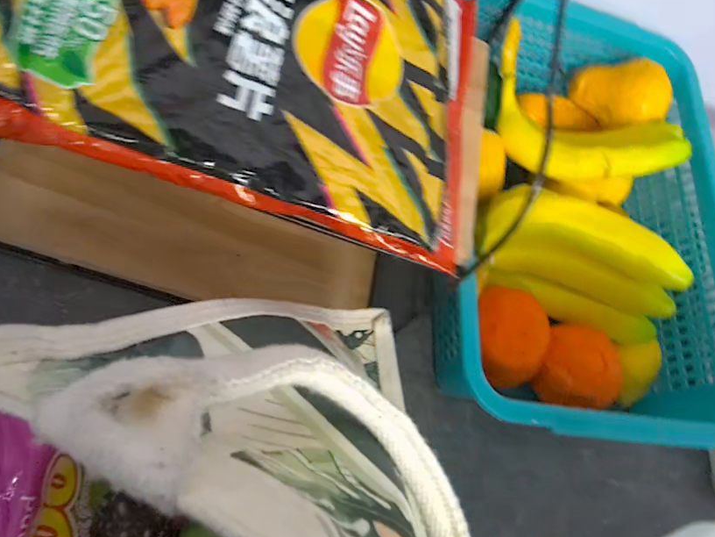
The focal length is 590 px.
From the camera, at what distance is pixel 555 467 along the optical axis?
497 millimetres

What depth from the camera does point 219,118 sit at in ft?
0.851

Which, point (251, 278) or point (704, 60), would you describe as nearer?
point (251, 278)

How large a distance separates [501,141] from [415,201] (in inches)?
10.25

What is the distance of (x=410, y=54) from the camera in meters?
0.316

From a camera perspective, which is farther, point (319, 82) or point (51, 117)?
point (319, 82)

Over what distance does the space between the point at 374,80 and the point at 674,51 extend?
404 millimetres

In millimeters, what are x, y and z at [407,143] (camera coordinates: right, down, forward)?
(23, -56, 293)

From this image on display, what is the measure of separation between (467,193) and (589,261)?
0.609ft

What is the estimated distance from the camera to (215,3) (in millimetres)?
268

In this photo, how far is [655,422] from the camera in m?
0.412

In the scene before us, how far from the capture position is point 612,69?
56.0 cm

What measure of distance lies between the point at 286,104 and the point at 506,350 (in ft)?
0.827

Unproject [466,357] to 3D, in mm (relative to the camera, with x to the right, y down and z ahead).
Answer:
(68, 53, 377)

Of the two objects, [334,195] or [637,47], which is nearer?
[334,195]

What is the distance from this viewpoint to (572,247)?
0.473 meters

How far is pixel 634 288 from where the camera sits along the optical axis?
0.472m
